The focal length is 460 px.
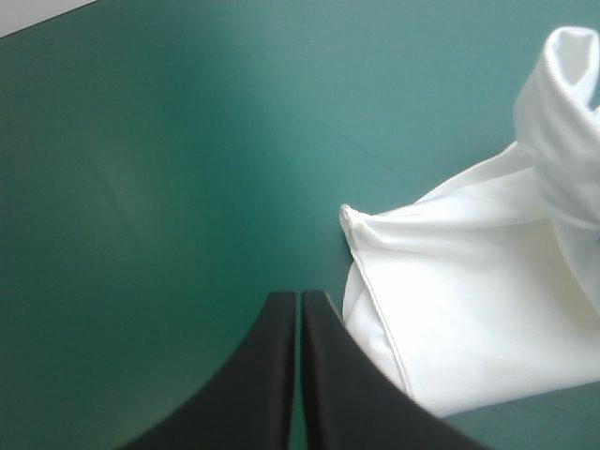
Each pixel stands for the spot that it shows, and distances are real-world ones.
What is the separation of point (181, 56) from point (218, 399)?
0.445 metres

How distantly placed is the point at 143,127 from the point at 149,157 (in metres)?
0.034

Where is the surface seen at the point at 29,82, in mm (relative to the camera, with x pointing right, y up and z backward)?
(-276, 123, -485)

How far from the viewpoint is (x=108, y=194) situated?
431 mm

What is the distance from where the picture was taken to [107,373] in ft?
1.251

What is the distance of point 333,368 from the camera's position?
0.080m

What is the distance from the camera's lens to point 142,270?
1.326 ft

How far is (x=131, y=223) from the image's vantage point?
1.374 ft

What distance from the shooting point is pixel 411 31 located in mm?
437

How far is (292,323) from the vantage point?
100 mm

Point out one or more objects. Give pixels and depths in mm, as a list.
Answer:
- T-shirt (450, 319): 344 mm

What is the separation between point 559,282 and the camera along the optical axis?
13.48 inches

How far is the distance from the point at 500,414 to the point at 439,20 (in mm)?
338

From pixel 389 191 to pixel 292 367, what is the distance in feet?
0.997

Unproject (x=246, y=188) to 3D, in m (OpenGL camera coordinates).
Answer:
(-0.045, 0.012, -0.413)
